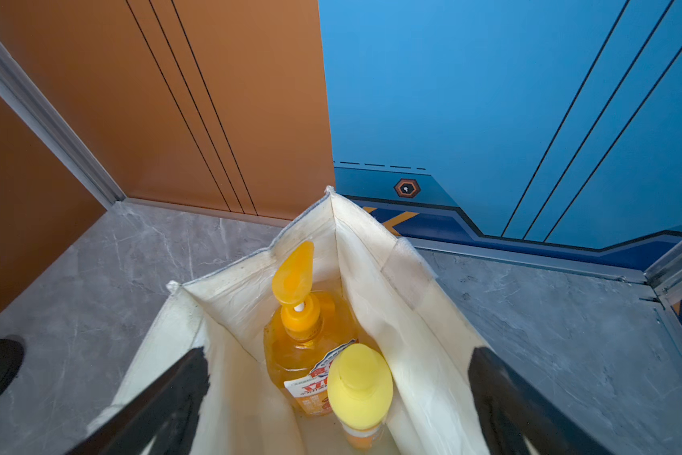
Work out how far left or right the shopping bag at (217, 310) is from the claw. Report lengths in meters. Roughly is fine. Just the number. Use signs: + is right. -0.11
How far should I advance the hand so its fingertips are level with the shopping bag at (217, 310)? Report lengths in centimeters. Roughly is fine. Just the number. 11
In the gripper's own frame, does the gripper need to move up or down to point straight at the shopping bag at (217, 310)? down
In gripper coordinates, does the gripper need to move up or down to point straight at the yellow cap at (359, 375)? down
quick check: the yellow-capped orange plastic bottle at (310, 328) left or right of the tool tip left
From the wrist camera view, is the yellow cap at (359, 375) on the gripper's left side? No.
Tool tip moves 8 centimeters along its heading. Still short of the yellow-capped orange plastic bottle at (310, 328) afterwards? Yes.
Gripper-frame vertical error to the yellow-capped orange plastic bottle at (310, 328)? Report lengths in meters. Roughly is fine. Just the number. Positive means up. -0.10
